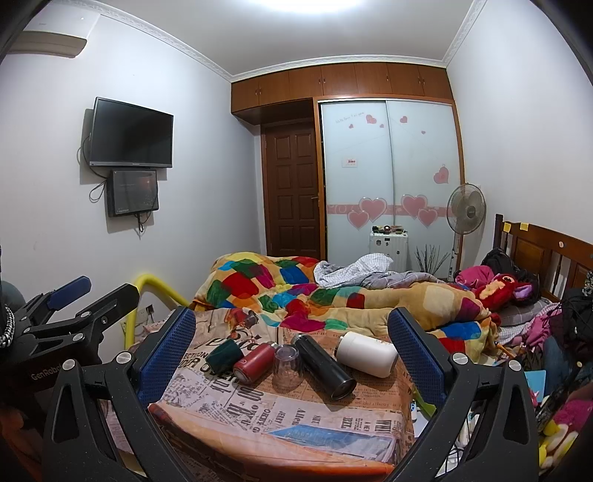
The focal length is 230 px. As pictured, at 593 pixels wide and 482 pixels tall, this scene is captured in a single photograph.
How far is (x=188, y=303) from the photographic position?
5.456 ft

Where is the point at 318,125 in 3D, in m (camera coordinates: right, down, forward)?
(0.298, -1.223, 2.112)

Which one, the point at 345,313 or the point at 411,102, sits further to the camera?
the point at 411,102

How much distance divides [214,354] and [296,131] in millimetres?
2957

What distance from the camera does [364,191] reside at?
2174 millimetres

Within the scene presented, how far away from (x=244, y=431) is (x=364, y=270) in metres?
0.967

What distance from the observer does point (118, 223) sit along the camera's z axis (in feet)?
3.788

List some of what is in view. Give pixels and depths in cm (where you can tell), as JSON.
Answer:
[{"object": "red bottle", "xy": [256, 362], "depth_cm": 46.6}, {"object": "white cup", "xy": [367, 354], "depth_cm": 43.4}, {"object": "clear glass", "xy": [287, 367]}, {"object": "dark green cup", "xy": [224, 356], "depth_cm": 48.9}, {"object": "newspaper-print cloth", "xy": [297, 412], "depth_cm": 37.1}, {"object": "black flask", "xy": [326, 367], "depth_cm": 42.5}]

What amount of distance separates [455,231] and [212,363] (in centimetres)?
192.4

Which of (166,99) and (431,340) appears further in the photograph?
(166,99)

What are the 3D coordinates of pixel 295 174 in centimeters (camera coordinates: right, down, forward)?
(7.6, -94.5, 294.5)

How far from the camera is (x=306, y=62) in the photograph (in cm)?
194.1

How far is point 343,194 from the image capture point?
224.6cm

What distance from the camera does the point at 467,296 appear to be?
2.197ft

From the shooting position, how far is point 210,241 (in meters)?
2.175

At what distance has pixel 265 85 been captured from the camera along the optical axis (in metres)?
2.167

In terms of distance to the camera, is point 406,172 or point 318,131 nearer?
point 406,172

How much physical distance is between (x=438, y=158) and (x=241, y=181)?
227.9cm
